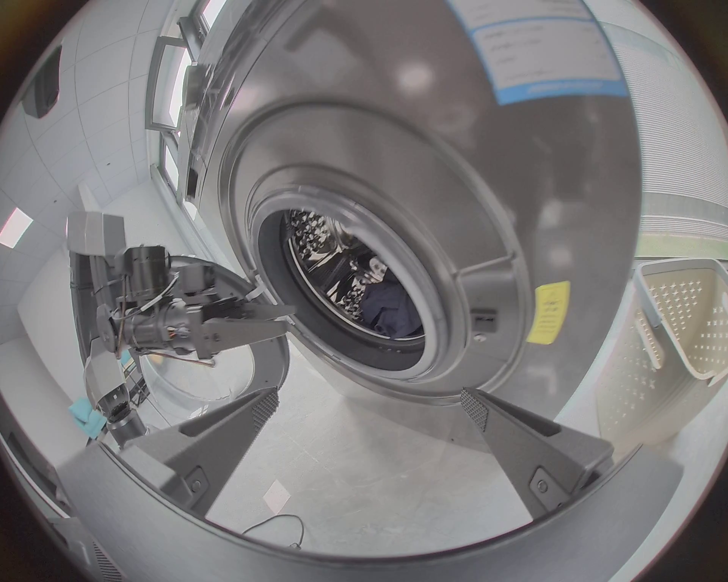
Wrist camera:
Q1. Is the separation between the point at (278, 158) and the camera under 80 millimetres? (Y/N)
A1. N

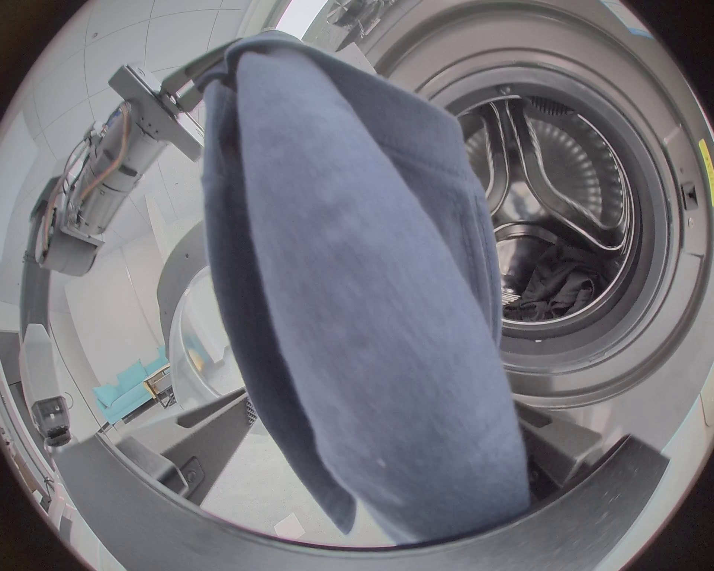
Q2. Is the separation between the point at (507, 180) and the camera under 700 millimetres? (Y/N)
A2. Y

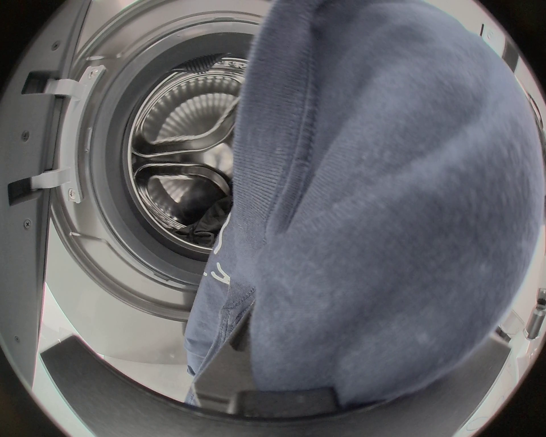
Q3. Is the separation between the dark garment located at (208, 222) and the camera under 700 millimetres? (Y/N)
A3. Y

